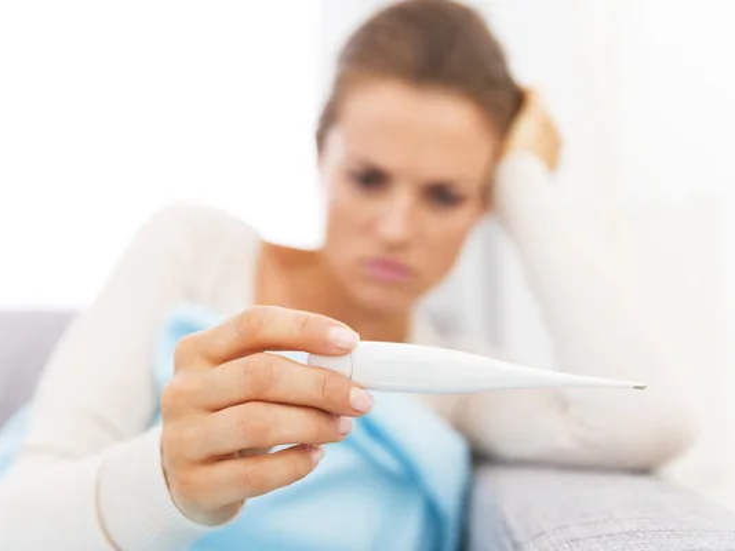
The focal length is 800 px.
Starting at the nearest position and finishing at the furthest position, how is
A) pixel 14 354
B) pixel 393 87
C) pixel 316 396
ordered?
pixel 316 396, pixel 393 87, pixel 14 354

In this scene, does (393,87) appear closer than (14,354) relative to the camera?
Yes

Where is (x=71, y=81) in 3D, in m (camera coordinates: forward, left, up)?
(1.72, 0.64, 0.42)

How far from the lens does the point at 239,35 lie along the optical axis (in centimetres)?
176

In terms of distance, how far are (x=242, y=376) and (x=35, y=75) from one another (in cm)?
154

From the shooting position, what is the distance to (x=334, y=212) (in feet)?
2.82

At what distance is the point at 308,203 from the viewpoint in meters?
1.76

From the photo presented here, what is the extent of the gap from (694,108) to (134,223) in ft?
3.73

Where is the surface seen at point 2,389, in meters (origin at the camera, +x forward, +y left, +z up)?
(1.06, 0.48, -0.15)

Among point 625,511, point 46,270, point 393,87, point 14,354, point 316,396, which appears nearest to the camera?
point 316,396

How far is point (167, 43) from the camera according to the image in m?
1.74

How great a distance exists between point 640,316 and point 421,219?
26 cm

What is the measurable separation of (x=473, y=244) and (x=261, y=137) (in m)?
0.52

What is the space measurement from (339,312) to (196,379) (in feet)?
1.78

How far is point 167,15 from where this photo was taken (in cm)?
175

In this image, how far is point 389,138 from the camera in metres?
0.80

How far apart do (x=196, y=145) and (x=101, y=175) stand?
213mm

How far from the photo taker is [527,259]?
91 cm

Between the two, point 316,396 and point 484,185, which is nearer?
point 316,396

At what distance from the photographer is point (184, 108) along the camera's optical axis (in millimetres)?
1742

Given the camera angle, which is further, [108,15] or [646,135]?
[108,15]

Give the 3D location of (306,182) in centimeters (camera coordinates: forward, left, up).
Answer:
(176, 13, 20)

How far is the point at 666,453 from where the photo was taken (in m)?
0.76
